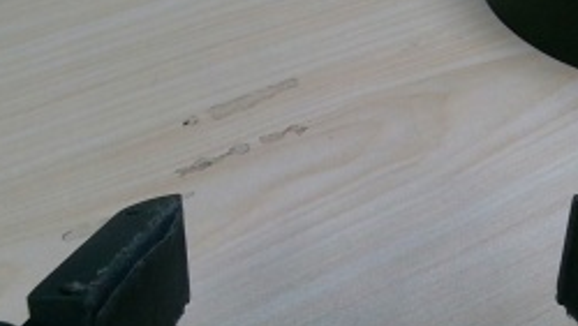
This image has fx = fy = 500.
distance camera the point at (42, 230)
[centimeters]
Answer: 19.5 cm.
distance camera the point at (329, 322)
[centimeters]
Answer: 15.7 cm.
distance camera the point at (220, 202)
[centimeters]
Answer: 19.1 cm.
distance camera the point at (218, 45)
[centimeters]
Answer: 24.6 cm.
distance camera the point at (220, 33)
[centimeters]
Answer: 25.1 cm.
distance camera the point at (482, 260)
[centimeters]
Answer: 16.2 cm.
